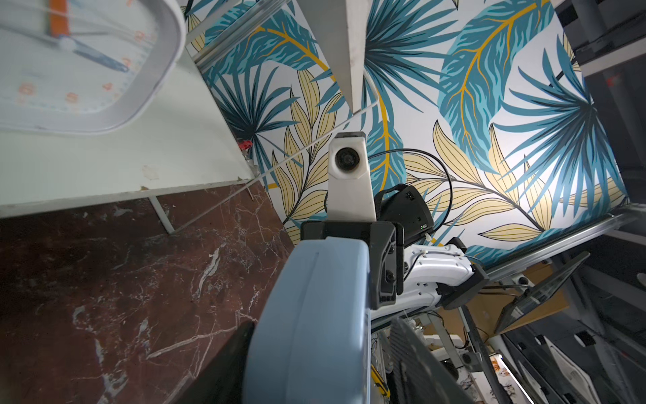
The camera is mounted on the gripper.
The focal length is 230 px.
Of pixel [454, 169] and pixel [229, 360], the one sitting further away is pixel [454, 169].
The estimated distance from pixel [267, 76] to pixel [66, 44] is 72.1 centimetres.
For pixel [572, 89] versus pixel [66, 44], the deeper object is pixel [572, 89].
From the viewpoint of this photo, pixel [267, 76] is 74.3 centimetres away.
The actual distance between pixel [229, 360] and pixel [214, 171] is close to 20.8 centimetres.
